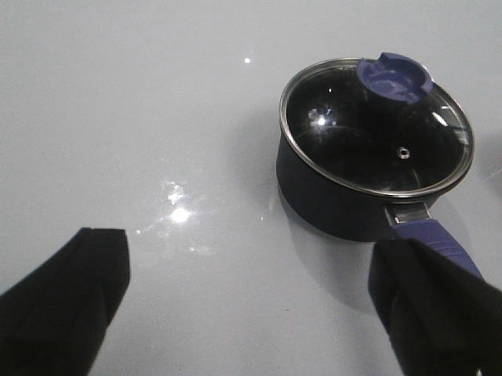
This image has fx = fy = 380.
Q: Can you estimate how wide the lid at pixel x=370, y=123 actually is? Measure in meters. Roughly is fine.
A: The lid at pixel x=370, y=123 is roughly 0.11 m across.
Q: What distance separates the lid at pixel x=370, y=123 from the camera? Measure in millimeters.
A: Along the camera's viewing axis, the lid at pixel x=370, y=123 is 328 mm out.
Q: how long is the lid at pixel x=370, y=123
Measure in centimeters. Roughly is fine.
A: The actual length of the lid at pixel x=370, y=123 is close to 17 cm.
